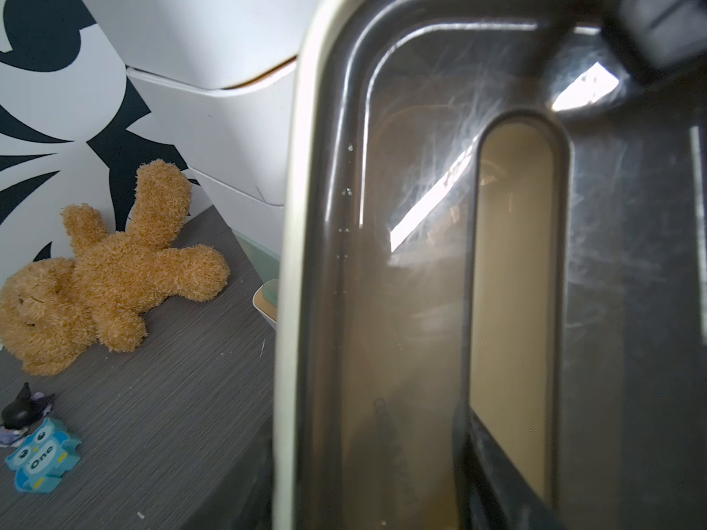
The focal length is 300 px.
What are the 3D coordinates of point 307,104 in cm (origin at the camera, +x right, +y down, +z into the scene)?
(-1.0, -3.3, 6.6)

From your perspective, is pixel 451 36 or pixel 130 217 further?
pixel 130 217

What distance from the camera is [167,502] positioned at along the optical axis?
32.7cm

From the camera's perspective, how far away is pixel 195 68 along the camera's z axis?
0.418ft

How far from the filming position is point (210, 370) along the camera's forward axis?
0.405 m

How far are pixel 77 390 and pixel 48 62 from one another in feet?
1.365

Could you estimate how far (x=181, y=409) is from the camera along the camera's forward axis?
1.253 feet

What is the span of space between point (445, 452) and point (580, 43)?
109mm

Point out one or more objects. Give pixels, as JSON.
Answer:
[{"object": "dark-brown slotted lid", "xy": [622, 274]}]

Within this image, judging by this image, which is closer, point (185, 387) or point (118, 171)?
point (185, 387)

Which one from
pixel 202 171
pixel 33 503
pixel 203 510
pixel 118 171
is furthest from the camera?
pixel 118 171

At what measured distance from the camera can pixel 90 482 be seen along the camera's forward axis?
353 millimetres

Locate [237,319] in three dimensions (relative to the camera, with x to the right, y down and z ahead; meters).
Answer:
(-0.168, 0.074, 0.444)

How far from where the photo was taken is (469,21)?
0.073 meters

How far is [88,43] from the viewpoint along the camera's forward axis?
0.431 metres

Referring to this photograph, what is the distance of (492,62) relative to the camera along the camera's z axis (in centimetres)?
7.5

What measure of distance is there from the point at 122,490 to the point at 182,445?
0.216 ft

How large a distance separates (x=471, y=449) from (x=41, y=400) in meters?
0.545
